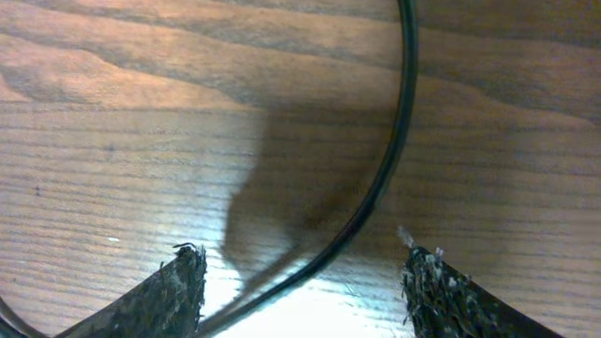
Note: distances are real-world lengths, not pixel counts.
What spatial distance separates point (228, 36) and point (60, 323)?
0.14 metres

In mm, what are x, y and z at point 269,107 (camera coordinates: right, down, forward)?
(-10, -21, 109)

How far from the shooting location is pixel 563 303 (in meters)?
0.10

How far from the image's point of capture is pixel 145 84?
0.376 ft

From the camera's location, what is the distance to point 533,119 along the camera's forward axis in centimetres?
9.7

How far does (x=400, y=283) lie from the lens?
0.11 meters

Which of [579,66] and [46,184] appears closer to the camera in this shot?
[579,66]

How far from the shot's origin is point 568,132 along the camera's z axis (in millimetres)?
95

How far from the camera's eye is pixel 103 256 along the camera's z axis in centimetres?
12.2

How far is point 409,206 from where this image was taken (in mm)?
104

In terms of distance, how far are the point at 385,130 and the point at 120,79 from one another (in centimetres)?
10.1

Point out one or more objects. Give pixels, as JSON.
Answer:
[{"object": "cable", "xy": [399, 141]}]

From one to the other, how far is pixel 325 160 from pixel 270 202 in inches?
0.98

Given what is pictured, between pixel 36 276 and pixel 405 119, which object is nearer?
pixel 405 119

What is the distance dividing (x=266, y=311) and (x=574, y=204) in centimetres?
11.0

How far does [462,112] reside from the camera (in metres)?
0.10

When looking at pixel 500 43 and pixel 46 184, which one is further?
pixel 46 184

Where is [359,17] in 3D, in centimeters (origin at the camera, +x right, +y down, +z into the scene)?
(2.1, -5.1, 10.2)
